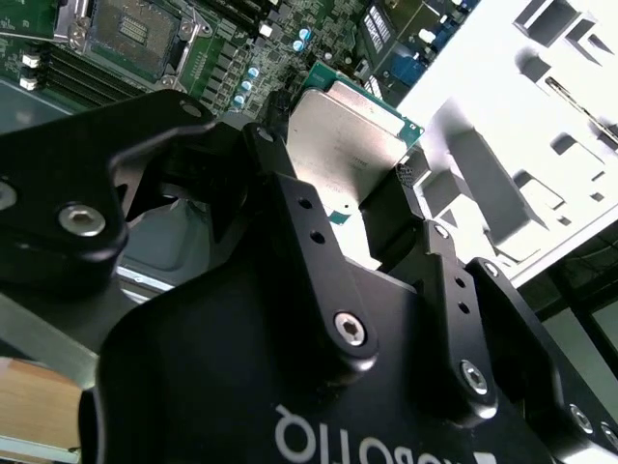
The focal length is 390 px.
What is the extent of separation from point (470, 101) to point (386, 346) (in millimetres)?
319

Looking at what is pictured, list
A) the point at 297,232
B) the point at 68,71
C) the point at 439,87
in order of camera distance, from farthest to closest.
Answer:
the point at 68,71, the point at 439,87, the point at 297,232

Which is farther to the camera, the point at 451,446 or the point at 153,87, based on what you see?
the point at 153,87

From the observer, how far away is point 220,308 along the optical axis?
0.069 metres

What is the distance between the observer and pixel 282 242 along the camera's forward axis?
81 millimetres

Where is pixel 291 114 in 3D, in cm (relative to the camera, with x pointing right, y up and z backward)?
(-0.6, 4.3, -14.3)

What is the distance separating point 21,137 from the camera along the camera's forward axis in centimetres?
7.2

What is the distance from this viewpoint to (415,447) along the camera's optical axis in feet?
0.217

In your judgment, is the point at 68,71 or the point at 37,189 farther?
the point at 68,71

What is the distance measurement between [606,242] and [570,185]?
1515 millimetres

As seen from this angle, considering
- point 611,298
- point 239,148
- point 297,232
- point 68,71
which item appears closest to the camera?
point 297,232

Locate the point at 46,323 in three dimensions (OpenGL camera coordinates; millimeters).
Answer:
(-42, -15, -61)

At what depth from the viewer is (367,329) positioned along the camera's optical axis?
70mm

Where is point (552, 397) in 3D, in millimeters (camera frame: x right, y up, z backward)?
(60, -41, -92)

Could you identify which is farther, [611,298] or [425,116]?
[611,298]

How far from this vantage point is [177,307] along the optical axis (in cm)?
6.5

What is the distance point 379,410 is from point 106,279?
54mm

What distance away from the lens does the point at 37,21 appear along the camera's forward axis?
0.938ft

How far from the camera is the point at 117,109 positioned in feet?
0.301

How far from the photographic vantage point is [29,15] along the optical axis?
283mm

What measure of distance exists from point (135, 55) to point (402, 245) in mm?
275

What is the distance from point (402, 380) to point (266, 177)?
0.056m

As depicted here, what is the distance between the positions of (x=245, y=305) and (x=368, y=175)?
0.100 m
